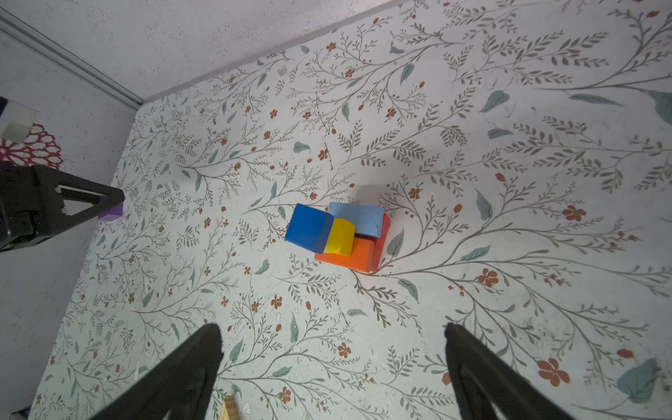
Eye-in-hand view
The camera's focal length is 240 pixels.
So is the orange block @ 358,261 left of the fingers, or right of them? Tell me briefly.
right
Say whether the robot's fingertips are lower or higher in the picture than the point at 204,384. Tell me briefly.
The robot's fingertips are higher in the picture.
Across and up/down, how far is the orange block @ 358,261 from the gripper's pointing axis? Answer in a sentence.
The in-plane displacement from the gripper axis to the orange block @ 358,261 amounts to 27 millimeters to the right and 65 millimeters down.
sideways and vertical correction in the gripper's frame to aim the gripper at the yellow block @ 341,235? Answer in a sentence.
You'd move 10 millimeters to the right and 33 millimeters down.
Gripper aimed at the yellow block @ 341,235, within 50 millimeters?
yep
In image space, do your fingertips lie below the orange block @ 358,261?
Yep.
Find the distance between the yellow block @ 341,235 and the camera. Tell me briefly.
About 215 millimeters.
